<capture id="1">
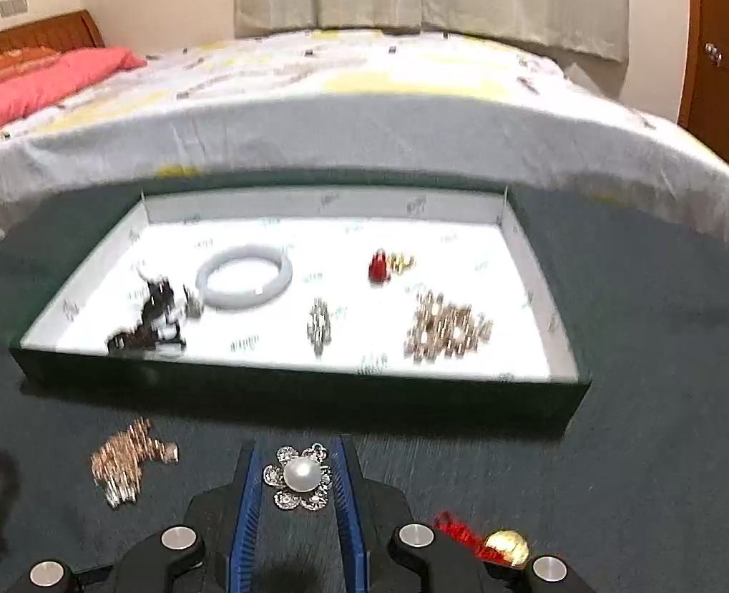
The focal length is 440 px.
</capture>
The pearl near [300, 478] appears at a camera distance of 0.114 m.
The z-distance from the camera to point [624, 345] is 0.256 m.
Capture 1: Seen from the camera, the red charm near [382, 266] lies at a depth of 0.296 m.
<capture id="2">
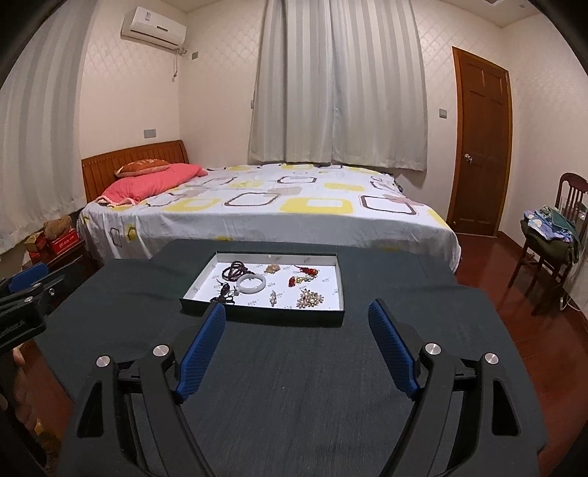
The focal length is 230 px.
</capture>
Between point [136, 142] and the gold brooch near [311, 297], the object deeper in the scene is point [136, 142].
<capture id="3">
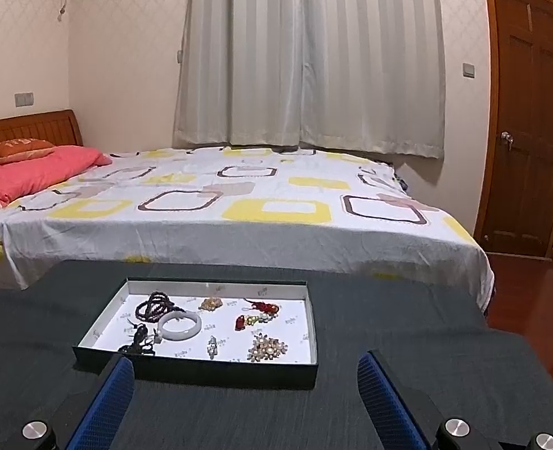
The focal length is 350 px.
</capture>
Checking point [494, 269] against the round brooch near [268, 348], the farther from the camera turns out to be point [494, 269].
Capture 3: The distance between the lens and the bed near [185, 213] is 0.837 m.
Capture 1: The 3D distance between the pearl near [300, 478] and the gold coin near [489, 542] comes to 0.093 m.
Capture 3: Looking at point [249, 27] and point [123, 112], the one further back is point [123, 112].
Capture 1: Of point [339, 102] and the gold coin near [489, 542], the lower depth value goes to the gold coin near [489, 542].
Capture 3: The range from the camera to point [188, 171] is 1.427 m.
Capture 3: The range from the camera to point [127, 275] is 0.696 m.
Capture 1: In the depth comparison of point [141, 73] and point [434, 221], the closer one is point [434, 221].
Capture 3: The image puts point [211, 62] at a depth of 1.937 m.
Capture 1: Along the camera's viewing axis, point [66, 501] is 0.160 m out.
